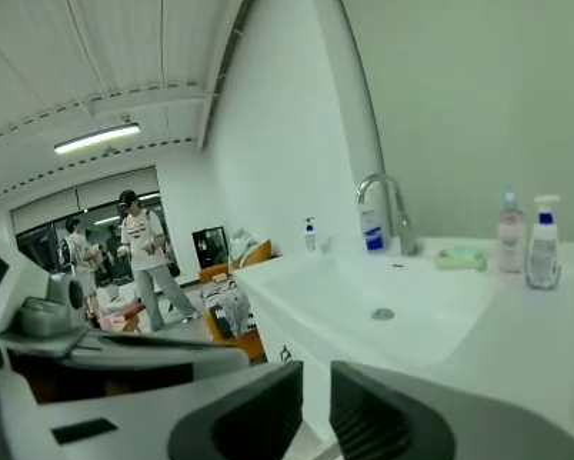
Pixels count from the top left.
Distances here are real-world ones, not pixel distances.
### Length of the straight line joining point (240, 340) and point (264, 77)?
Around 170.9 cm, point to point.

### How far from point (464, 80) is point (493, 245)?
approx 54.6 cm

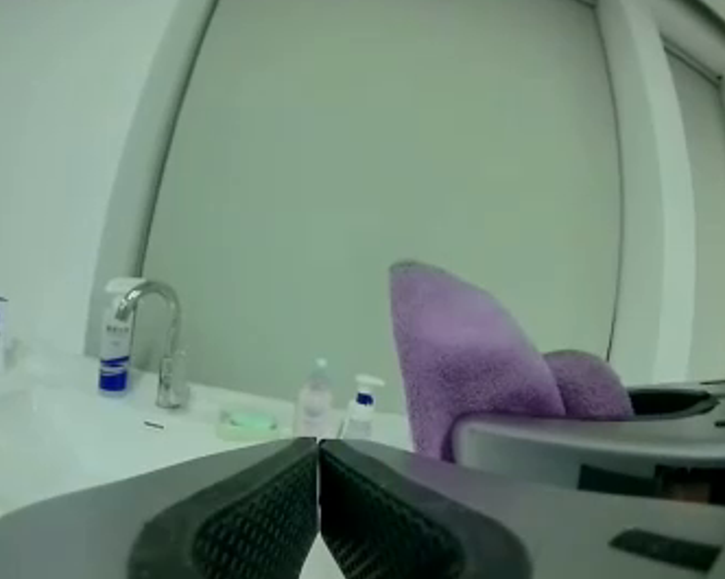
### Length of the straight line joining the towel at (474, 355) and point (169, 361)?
Around 61.1 cm, point to point.

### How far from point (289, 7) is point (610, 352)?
approx 160.8 cm

